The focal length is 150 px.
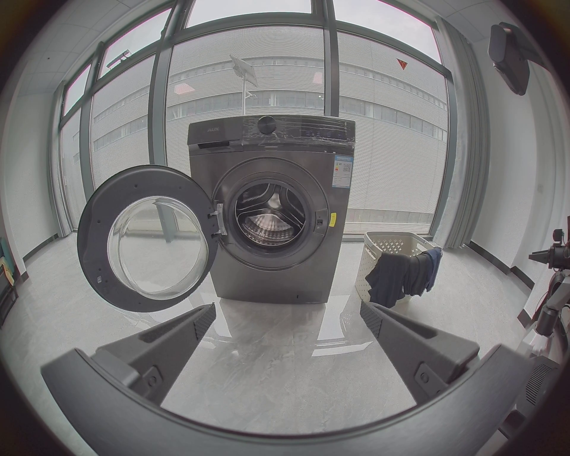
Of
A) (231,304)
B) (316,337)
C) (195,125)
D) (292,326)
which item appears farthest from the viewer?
(231,304)

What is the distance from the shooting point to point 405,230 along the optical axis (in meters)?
1.48

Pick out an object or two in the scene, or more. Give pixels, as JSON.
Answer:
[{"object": "curved dark band", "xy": [285, 440]}, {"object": "round recessed screw", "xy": [152, 382]}]

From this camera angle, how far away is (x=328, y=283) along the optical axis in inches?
27.13

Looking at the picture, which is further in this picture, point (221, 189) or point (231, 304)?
point (231, 304)

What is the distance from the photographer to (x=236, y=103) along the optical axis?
3.253 feet

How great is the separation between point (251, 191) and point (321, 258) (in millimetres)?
396

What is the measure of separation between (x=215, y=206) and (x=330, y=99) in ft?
3.65

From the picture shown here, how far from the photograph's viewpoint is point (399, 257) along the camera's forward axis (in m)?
0.55

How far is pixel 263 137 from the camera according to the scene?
446mm

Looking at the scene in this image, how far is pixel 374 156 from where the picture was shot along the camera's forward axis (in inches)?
46.46

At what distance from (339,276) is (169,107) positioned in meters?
2.00

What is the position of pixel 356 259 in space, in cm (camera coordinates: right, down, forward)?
(56.8, 25.7, 114.8)

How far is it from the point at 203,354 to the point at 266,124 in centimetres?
89.0

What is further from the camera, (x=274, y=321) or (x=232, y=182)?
(x=274, y=321)

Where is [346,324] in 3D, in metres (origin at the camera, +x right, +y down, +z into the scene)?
(0.296, 0.464, 0.637)

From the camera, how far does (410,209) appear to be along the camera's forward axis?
1380 mm

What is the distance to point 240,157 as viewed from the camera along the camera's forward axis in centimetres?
47.9
